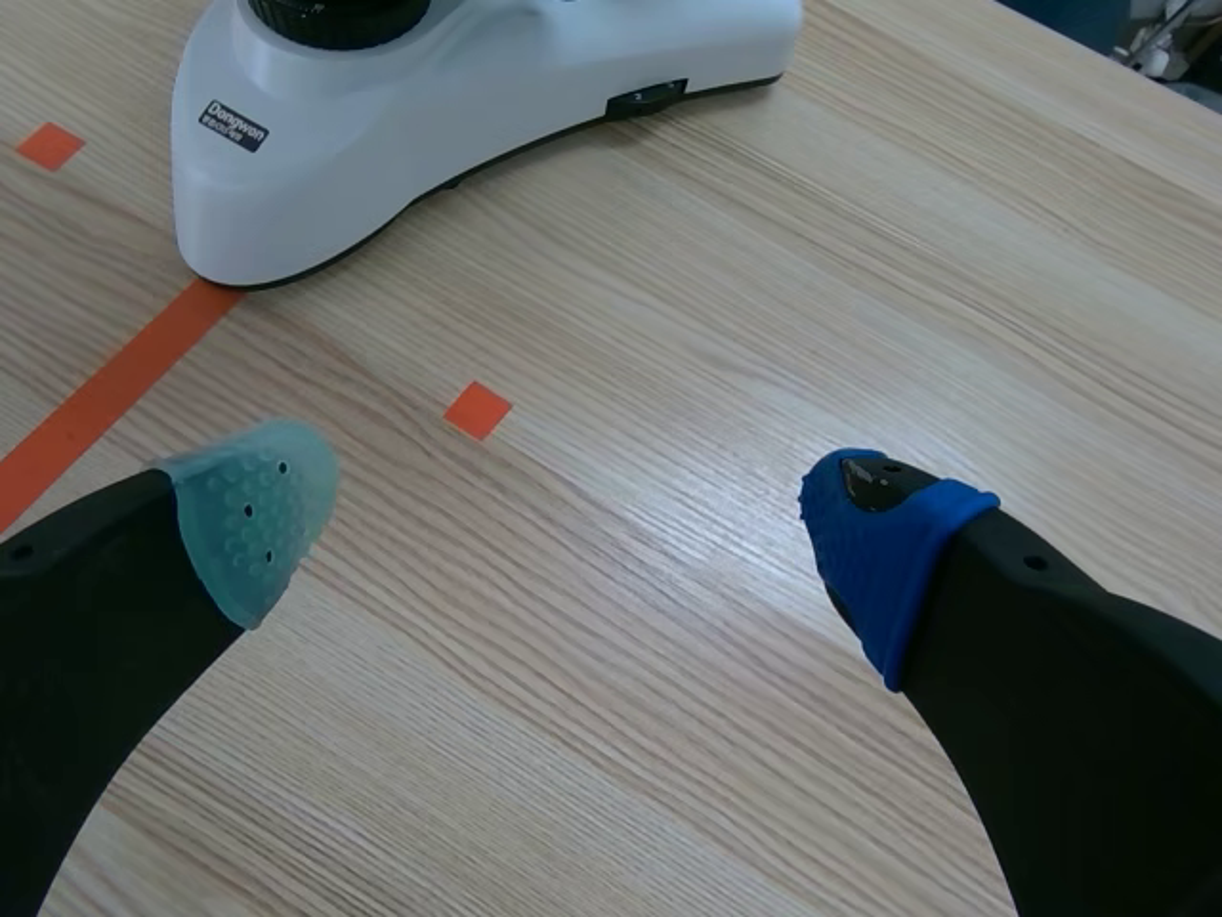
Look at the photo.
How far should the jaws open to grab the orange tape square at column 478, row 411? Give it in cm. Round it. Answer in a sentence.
Measured across, the orange tape square at column 478, row 411 comes to 2 cm.
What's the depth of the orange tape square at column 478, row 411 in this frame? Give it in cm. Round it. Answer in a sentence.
From the viewpoint of this photo, the orange tape square at column 478, row 411 is 29 cm away.
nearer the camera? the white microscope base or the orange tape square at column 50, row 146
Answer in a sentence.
In this photo, of the white microscope base and the orange tape square at column 50, row 146, the one closer to the camera is the white microscope base.
